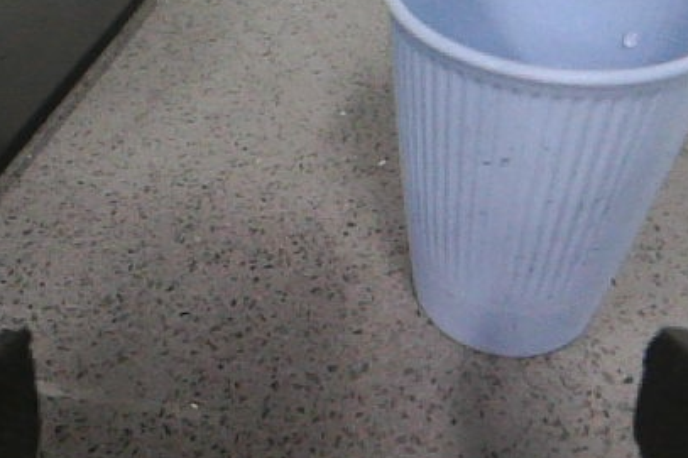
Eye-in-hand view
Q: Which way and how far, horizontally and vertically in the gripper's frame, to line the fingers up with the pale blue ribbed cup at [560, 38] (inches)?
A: right 2.3 in / up 0.8 in
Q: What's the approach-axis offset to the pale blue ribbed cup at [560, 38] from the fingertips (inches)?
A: 5.3 in
